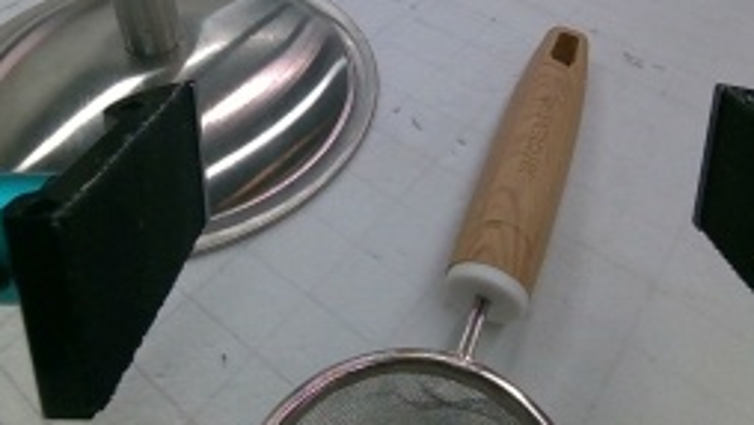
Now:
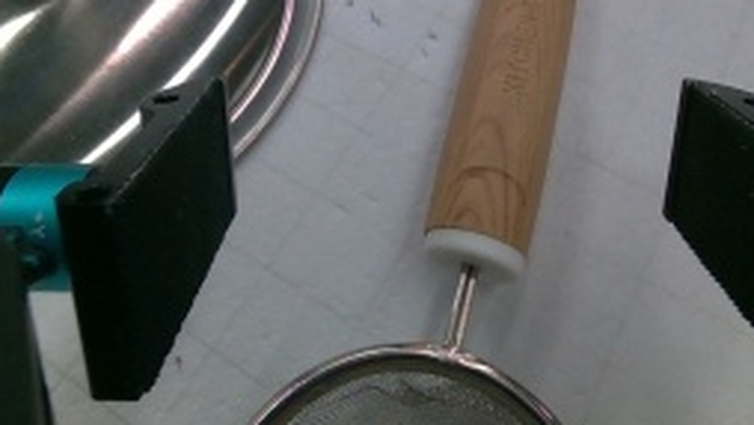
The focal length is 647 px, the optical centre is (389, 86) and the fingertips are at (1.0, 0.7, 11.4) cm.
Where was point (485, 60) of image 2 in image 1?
[504, 150]
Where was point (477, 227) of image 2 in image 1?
[491, 262]
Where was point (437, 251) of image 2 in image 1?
[457, 280]
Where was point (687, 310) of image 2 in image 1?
[664, 372]
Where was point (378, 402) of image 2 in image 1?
[392, 404]
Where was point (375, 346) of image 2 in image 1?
[392, 349]
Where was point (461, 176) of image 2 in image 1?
[481, 226]
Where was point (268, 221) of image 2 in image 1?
[312, 259]
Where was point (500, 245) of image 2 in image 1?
[510, 279]
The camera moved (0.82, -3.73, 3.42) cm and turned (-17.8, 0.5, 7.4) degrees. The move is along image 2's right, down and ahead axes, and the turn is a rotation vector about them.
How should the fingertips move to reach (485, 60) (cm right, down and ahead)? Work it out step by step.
Match in image 1: (504, 150)
Lens distortion: small
Without the rotation = (504, 150) rotated by (17.8, -0.5, -7.4) degrees = (495, -68)
Shift in y = -68 - 60 = -128 px
Pixels from centre = -68 - 86 = -154 px
Depth = (focal length * move down - pixels from centre * move ahead) / shift = (647 * (-3.73) - (-154) * 3.42) / (-128) = (-2413.31 - (-526.68)) / (-128) = -1886.63 / (-128) = 14.7 cm
Right of the camera = (x - centre x) * depth / focal length = (485 - 389) * 14.7 / 647 = 2.2 cm
Down from the camera = (y - centre y) * depth / focal length = (60 - 86) * 14.7 / 647 = -0.6 cm
Offset = (right, down, depth) - fingertips = (2.2, -0.6, 14.7) - (1.0, 0.7, 11.4) = (1.2, -1.3, 3.3) cm
Between the fingers? no
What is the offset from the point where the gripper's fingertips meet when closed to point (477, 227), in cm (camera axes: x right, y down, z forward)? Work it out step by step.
Match in image 1: (491, 262)
Lens distortion: small
Without the rotation = (491, 262) rotated by (17.8, -0.5, -7.4) degrees = (490, 44)
Shift in y = 44 - 227 = -183 px
Pixels from centre = 44 - 86 = -42 px
Depth = (focal length * move down - pixels from centre * move ahead) / shift = (647 * (-3.73) - (-42) * 3.42) / (-183) = (-2413.31 - (-143.64)) / (-183) = -2269.67 / (-183) = 12.4 cm
Right of the camera = (x - centre x) * depth / focal length = (477 - 389) * 12.4 / 647 = 1.7 cm
Down from the camera = (y - centre y) * depth / focal length = (227 - 86) * 12.4 / 647 = 2.7 cm
Offset = (right, down, depth) - fingertips = (1.7, 2.7, 12.4) - (1.0, 0.7, 11.4) = (0.7, 2.0, 1.0) cm
Between the fingers? no
